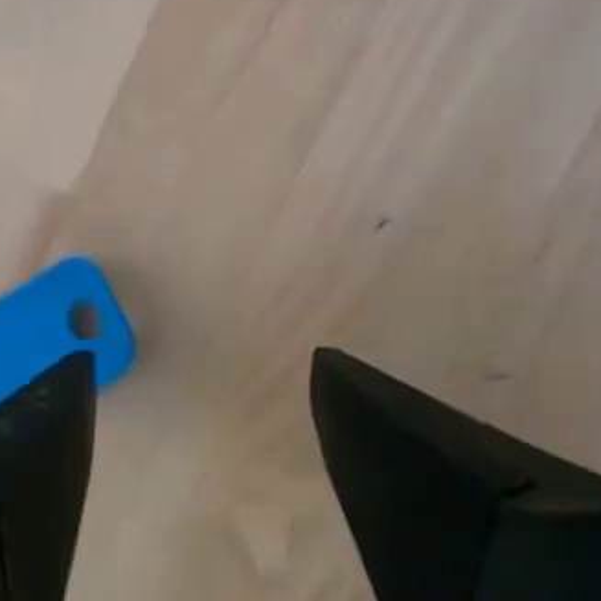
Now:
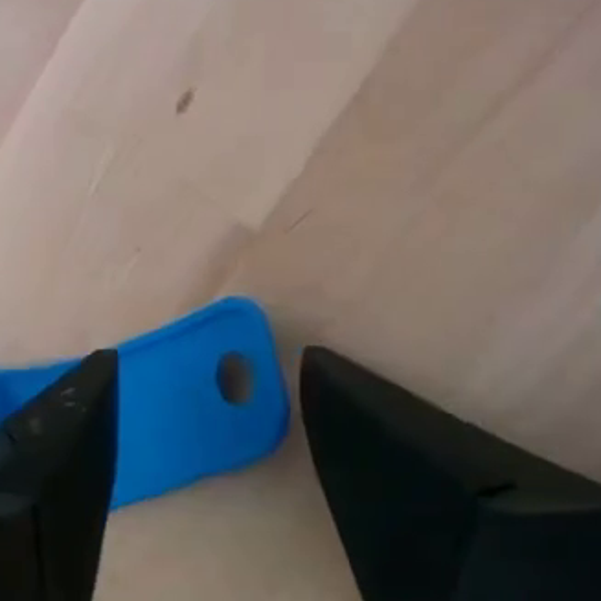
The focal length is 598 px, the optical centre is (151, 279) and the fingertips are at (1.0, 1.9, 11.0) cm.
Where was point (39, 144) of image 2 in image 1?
out of view
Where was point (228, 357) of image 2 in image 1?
[75, 305]
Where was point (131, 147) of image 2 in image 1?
out of view
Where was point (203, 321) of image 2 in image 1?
[46, 281]
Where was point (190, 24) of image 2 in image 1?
out of view
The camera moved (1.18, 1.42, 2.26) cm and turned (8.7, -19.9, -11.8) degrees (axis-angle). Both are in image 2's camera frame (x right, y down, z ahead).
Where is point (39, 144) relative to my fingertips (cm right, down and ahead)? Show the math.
Same point in image 1: out of view, so can't triangulate
Estimated depth ≈ 18.0 cm
Right of the camera = (x − centre x) × depth / focal length = (39 − 151) × 18.0 / 598 = -3.4 cm
Down from the camera = (y − centre y) × depth / focal length = (144 − 279) × 18.0 / 598 = -4.1 cm
Offset = (right, down, depth) − fingertips = (-3.4, -4.1, 18.0) − (1.0, 1.9, 11.0) = (-4.4, -6.0, 7.0) cm
Between the fingers? no
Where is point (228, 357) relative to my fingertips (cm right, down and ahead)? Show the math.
Same point in image 1: (75, 305)
Lens distortion: small
Without the rotation = (75, 305) rotated by (-8.7, 19.9, 11.8) degrees = (271, 404)
Shift in y = 404 − 357 = 47 px
Pixels from centre = 404 − 279 = 125 px
Depth = (focal length × move down − pixels from centre × move ahead) / shift = (598 × 1.42 − 125 × 2.26) / 47 = (849.16 − 282.5) / 47 = 566.66 / 47 = 12.1 cm
Right of the camera = (x − centre x) × depth / focal length = (228 − 151) × 12.1 / 598 = 1.6 cm
Down from the camera = (y − centre y) × depth / focal length = (357 − 279) × 12.1 / 598 = 1.6 cm
Offset = (right, down, depth) − fingertips = (1.6, 1.6, 12.1) − (1.0, 1.9, 11.0) = (0.6, -0.3, 1.1) cm
Between the fingers? maybe
